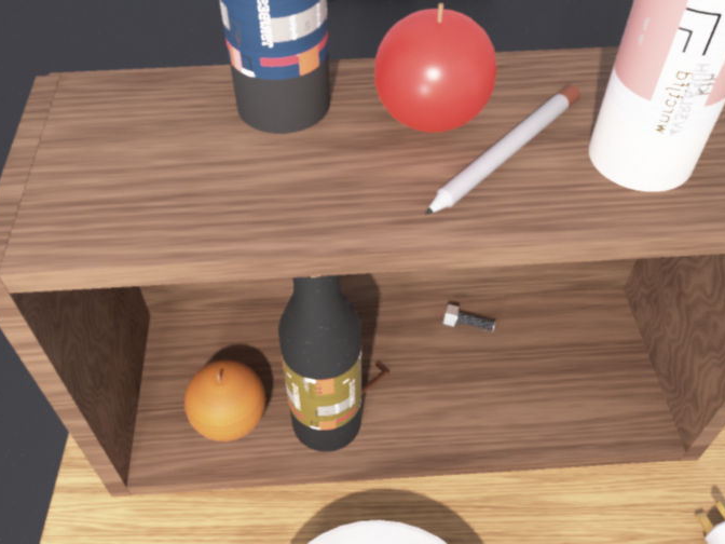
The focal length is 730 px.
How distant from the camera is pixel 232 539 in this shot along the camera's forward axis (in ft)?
1.907

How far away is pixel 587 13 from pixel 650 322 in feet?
6.178

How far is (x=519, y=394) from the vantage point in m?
0.648

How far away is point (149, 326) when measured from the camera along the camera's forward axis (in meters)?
0.693

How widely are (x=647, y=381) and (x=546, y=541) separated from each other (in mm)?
175

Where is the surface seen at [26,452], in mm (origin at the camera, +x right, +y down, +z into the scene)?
(-625, 336, 1349)

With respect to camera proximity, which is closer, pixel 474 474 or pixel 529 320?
pixel 474 474

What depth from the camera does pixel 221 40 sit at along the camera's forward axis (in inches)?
86.62

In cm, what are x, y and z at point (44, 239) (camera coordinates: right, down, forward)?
(-17.3, -1.8, 39.6)

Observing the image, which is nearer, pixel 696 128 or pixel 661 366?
pixel 696 128

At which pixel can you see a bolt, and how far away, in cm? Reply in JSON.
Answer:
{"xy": [463, 318], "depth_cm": 68.4}

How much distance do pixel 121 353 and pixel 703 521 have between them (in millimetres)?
485

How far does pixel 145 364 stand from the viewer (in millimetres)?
666

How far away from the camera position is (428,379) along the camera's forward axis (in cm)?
65.7

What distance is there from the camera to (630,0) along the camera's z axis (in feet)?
7.666

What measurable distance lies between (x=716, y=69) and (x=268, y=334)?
17.66 inches

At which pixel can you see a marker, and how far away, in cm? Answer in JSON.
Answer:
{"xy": [504, 149], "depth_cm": 42.7}

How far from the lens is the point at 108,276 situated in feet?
1.273

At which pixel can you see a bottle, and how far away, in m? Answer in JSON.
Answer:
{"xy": [322, 363], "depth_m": 0.506}

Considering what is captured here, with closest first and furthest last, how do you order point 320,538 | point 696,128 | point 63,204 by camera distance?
1. point 696,128
2. point 63,204
3. point 320,538
